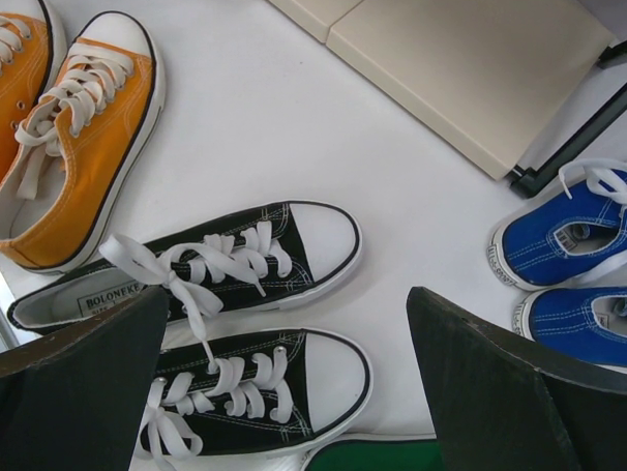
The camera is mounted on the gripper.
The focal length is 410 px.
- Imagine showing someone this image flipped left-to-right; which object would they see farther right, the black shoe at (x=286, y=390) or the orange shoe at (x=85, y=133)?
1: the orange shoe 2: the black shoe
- 1: the orange shoe
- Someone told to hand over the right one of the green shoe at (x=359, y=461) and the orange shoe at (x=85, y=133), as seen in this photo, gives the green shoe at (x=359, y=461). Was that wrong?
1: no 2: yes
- 1: no
